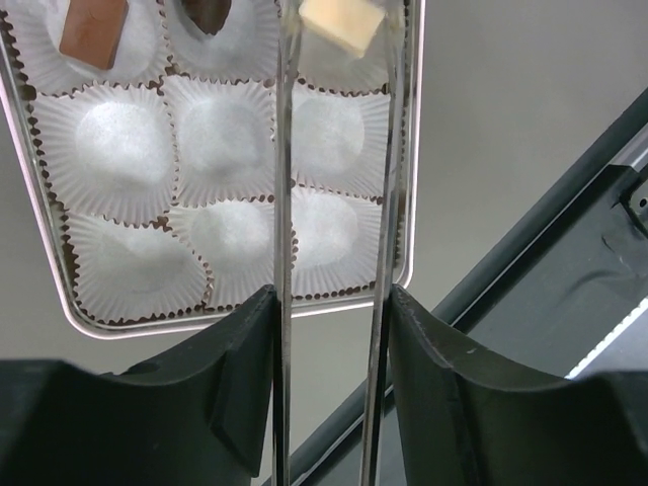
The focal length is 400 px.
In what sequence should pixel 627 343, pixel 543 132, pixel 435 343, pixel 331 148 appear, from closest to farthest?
1. pixel 435 343
2. pixel 331 148
3. pixel 543 132
4. pixel 627 343

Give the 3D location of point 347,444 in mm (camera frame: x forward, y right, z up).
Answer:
(339, 16, -174)

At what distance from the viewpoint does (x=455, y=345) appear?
0.089 metres

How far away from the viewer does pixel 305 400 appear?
310 mm

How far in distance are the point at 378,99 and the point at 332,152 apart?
41 millimetres

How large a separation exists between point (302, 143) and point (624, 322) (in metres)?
0.333

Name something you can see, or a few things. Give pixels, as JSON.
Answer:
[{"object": "cream-white chocolate cube", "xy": [342, 23]}]

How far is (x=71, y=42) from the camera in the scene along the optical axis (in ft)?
0.594

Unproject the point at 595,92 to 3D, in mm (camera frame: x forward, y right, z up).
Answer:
(276, 188, 107)

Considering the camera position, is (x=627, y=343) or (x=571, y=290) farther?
(x=627, y=343)

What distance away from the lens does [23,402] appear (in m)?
0.032

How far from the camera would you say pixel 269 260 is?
0.233 meters

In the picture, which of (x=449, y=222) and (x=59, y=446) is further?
(x=449, y=222)

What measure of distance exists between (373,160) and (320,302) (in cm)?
8.9

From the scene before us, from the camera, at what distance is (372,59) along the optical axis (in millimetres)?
213

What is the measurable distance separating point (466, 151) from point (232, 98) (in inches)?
6.21

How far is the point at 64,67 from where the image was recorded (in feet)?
0.598

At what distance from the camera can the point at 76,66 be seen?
18.5 cm
